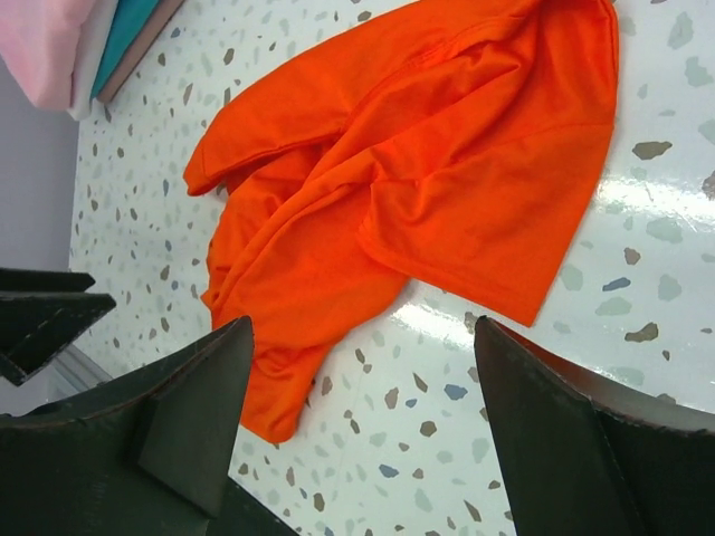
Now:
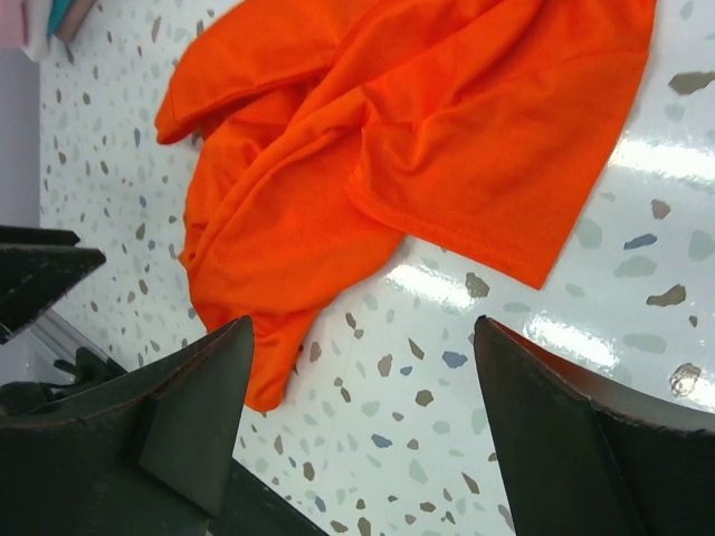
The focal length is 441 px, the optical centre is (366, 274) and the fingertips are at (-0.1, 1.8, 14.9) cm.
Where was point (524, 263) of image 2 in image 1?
[515, 303]
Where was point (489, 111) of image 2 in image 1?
[482, 171]
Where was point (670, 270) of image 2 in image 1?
[644, 310]
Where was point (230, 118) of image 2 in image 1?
[254, 174]
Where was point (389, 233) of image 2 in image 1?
[395, 277]
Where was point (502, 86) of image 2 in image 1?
[492, 150]
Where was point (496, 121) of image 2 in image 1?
[488, 179]
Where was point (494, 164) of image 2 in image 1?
[487, 216]
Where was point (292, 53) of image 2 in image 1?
[309, 119]
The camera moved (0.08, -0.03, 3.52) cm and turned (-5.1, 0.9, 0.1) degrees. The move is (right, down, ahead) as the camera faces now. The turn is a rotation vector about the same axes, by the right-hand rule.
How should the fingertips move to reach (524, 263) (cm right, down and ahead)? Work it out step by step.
In image 1: (515, 303)
Lens distortion: small
With the camera's turn undone = (515, 303) rotated by (5.1, -0.9, -0.1) degrees = (507, 263)
Parallax in x = 507 - 524 = -17 px
Pixels from centre = 507 - 366 = 141 px
Depth = (focal length * move right - pixels from centre * move ahead) / parallax = (441 * 0.08 - 141 * 3.52) / (-17) = (35.28 - 496.32) / (-17) = -461.04 / (-17) = 27.1 cm
Right of the camera = (x - centre x) * depth / focal length = (524 - 366) * 27.1 / 441 = 9.7 cm
Down from the camera = (y - centre y) * depth / focal length = (263 - 274) * 27.1 / 441 = -0.7 cm
Offset = (right, down, depth) - fingertips = (9.7, -0.7, 27.1) - (-0.1, 1.8, 14.9) = (9.8, -2.5, 12.2) cm
Between the fingers? no
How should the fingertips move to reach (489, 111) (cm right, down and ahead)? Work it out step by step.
In image 1: (482, 171)
Lens distortion: small
With the camera's turn undone = (482, 171) rotated by (5.1, -0.9, -0.1) degrees = (477, 129)
Parallax in y = 129 - 111 = 18 px
Pixels from centre = 129 - 274 = -145 px
Depth = (focal length * move down - pixels from centre * move ahead) / parallax = (441 * (-0.03) - (-145) * 3.52) / 18 = (-13.23 - (-510.4)) / 18 = 497.17 / 18 = 27.6 cm
Right of the camera = (x - centre x) * depth / focal length = (489 - 366) * 27.6 / 441 = 7.7 cm
Down from the camera = (y - centre y) * depth / focal length = (111 - 274) * 27.6 / 441 = -10.2 cm
Offset = (right, down, depth) - fingertips = (7.7, -10.2, 27.6) - (-0.1, 1.8, 14.9) = (7.8, -12.0, 12.7) cm
Between the fingers? no
